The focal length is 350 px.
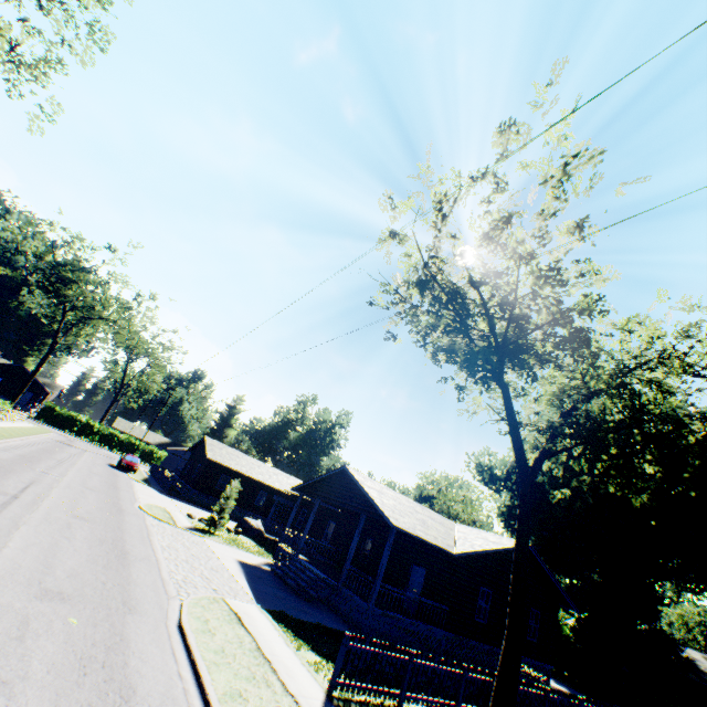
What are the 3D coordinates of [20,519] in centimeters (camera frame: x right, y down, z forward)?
(-1072, 535, 1138)

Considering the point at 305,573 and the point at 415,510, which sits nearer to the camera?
the point at 305,573

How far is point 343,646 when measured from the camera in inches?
362

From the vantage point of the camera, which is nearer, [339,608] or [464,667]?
[464,667]

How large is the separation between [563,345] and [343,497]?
15.0 metres

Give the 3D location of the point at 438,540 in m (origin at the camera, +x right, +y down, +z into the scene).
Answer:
(4.29, 9.50, 17.94)

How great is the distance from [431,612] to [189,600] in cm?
1207

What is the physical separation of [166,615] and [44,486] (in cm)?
1251

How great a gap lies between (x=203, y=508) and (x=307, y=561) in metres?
18.4

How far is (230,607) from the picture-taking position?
11.4 metres

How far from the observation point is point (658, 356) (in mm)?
15039

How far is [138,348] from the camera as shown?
78.1 meters

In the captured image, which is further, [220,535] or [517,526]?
[220,535]

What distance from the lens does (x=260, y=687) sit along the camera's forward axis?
7.51m

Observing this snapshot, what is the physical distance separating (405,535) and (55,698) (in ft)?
62.5

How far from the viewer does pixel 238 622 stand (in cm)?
1044

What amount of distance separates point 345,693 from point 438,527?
42.5ft

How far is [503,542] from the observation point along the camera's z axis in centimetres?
2081

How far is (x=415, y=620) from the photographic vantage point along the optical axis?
54.5 feet

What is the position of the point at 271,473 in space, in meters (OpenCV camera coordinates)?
(-10.48, 15.27, 45.03)

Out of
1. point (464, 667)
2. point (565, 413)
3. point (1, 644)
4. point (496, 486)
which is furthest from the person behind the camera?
point (496, 486)

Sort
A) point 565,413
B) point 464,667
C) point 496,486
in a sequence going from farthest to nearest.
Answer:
point 496,486
point 565,413
point 464,667

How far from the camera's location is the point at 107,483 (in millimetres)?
25359
